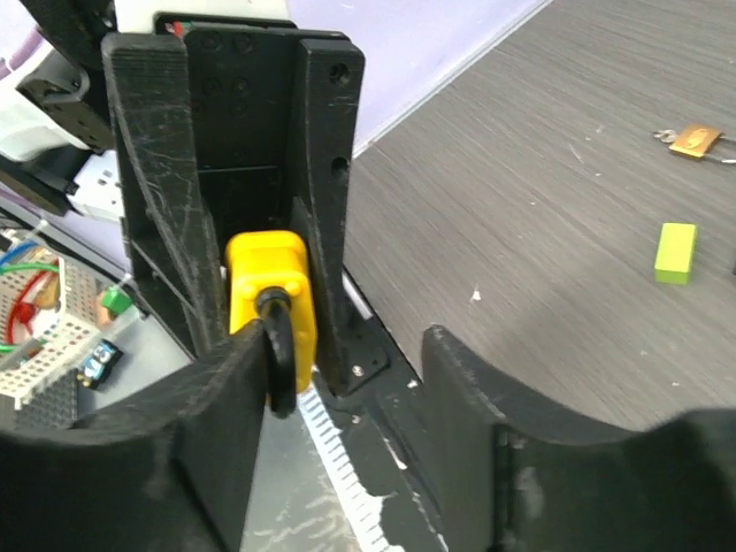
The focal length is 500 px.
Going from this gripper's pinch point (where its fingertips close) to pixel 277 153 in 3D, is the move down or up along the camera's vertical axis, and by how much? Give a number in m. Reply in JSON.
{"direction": "up", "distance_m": 0.065}

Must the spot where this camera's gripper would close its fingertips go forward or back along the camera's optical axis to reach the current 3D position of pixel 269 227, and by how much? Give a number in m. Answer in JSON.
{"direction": "forward", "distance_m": 0.062}

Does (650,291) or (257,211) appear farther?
(650,291)

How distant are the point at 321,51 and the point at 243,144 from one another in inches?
1.77

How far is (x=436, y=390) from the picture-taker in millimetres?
127

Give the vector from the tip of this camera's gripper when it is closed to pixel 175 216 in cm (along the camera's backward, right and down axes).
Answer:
(-0.6, -5.4, -3.6)

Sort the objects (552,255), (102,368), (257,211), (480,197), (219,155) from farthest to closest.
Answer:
(102,368)
(480,197)
(552,255)
(257,211)
(219,155)

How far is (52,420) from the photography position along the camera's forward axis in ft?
2.341

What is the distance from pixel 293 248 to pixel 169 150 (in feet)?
0.163

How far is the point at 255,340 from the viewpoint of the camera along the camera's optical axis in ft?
0.428

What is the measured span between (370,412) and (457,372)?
0.429 m

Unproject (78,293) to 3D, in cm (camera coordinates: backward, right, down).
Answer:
(-79.7, -47.4, 2.9)

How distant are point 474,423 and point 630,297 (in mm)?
434

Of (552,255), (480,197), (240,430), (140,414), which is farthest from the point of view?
(480,197)

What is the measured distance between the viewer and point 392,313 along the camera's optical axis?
0.572 meters

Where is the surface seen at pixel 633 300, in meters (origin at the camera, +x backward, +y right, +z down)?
(-0.461, 0.244, 0.023)

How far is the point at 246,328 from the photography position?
5.39 inches

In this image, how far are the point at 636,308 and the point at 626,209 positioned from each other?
11.2cm

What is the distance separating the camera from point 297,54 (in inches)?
6.73

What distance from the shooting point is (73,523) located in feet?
0.170

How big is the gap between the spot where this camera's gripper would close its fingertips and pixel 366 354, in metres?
0.409

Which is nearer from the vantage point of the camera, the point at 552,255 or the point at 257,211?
the point at 257,211

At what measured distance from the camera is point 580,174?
1.822 ft

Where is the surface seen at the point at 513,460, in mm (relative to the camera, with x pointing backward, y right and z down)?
(-69, 20, 26)

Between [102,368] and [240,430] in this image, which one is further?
[102,368]

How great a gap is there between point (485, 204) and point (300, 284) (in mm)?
473

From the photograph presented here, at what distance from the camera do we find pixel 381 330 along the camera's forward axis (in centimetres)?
56.7
